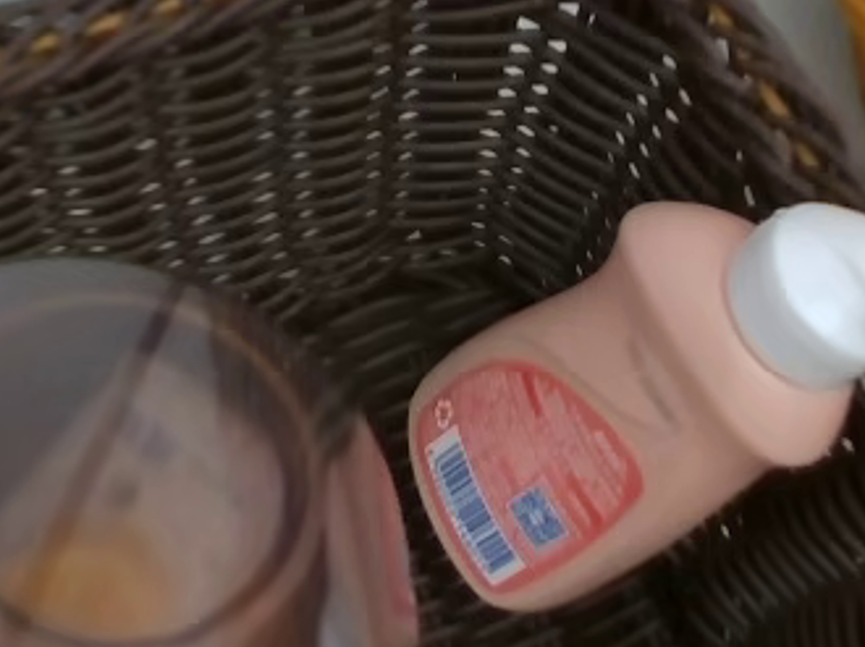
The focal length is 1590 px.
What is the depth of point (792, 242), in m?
0.271
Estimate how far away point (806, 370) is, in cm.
27.4
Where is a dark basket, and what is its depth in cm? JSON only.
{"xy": [386, 121], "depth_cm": 36.2}
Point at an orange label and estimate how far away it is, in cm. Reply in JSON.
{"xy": [533, 475], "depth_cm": 31.6}
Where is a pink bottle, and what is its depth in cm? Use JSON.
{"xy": [604, 420], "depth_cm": 29.9}
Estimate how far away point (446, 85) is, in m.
0.358
